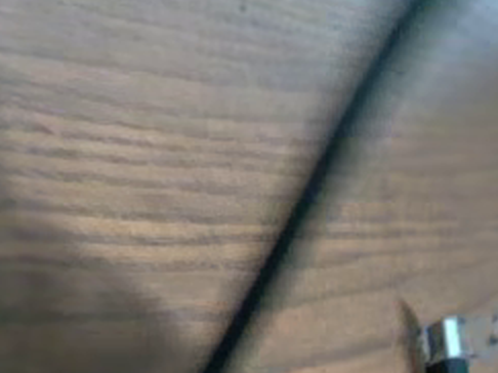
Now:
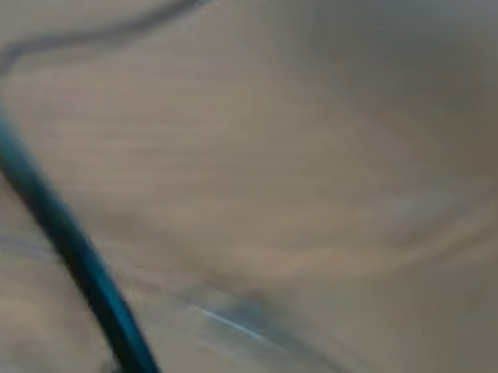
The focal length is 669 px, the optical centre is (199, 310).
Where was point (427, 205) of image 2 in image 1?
[494, 351]
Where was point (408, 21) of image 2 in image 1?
[409, 55]
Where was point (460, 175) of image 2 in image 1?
out of view
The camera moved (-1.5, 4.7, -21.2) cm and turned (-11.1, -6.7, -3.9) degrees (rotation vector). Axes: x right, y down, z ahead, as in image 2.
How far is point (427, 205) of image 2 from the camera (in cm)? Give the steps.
Match in image 1: (494, 351)
Lens distortion: small
Corrected for the turn = (494, 351) rotated by (11.1, 6.7, 3.9) degrees = (595, 244)
Disparity in x = 595 - 427 = 168 px
Pixels from centre = 595 - 199 = 396 px
Depth = (focal length * move right - pixels from centre * move ahead) / disparity = (669 * (-1.5) - 396 * (-21.2)) / 168 = (-1003.5 - (-8395.2)) / 168 = 7391.7 / 168 = 44.0 cm
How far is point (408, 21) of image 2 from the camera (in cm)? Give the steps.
Match in image 1: (409, 55)
Lens distortion: small
Corrected for the turn = (409, 55) rotated by (11.1, 6.7, 3.9) degrees = (551, -105)
Disparity in x = 551 - 408 = 143 px
Pixels from centre = 551 - 199 = 352 px
Depth = (focal length * move right - pixels from centre * move ahead) / disparity = (669 * (-1.5) - 352 * (-21.2)) / 143 = (-1003.5 - (-7462.4)) / 143 = 6458.9 / 143 = 45.2 cm
